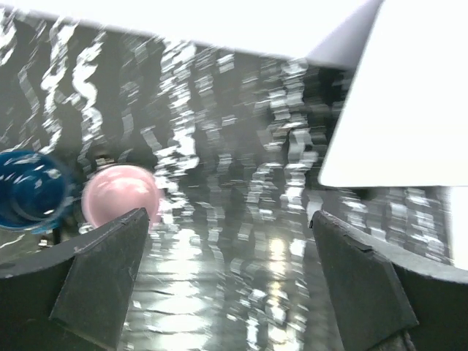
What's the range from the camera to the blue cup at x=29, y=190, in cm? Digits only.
35.5
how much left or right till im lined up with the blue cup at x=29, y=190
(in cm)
left by 25.8
